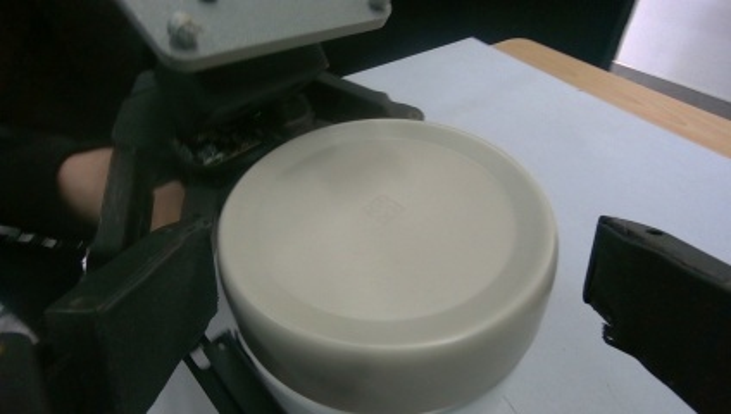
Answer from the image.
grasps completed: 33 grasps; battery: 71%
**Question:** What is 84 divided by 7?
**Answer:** 84 divided by 7 is 12.

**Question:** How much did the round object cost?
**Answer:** Can't tell from the photo

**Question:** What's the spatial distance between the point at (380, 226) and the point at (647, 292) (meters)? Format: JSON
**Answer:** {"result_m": 0.053}

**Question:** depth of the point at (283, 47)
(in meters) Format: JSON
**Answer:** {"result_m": 0.093}

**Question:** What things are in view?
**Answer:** Pale round object, black gripper, white-topped table, part of a person

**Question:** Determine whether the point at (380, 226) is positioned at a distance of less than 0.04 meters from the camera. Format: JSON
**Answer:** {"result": false}

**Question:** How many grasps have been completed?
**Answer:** 33 grasps have been completed.

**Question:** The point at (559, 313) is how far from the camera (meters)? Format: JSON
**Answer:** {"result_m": 0.240}

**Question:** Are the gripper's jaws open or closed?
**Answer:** Open

